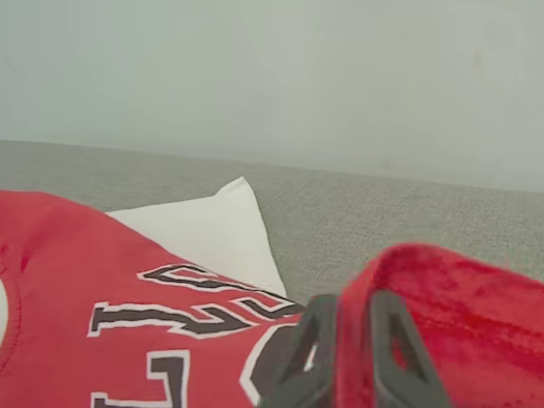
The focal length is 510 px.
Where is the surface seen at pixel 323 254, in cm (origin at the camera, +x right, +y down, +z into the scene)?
(2.5, 2.4, 24.4)

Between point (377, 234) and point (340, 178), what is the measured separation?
7.5 centimetres

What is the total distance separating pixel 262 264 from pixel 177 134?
0.41 meters

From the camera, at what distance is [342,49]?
47.7cm

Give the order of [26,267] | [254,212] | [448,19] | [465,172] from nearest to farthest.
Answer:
[26,267]
[254,212]
[448,19]
[465,172]

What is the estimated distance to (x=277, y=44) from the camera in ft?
1.66

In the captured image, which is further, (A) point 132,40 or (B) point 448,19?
(A) point 132,40

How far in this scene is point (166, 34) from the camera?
0.57 metres

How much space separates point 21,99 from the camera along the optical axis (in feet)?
2.39

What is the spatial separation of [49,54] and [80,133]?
0.304ft

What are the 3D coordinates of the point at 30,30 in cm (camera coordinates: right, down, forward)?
(-26.1, -18.7, 65.7)

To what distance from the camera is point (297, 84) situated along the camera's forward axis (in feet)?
1.69

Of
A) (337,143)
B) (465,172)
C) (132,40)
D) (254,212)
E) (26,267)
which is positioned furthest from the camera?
(132,40)

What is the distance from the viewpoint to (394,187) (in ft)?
0.96

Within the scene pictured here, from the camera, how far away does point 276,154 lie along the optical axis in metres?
0.57

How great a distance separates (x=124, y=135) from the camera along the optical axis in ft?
2.19

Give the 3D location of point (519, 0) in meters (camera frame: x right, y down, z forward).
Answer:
(0.188, -0.156, 0.384)

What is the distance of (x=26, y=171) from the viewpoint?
1.440 ft

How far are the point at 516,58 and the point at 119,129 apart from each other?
1.500 ft

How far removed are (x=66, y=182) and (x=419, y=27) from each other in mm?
297

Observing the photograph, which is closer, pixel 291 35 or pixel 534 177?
pixel 534 177

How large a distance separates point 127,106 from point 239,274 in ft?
1.47

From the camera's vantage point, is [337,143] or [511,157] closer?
[511,157]
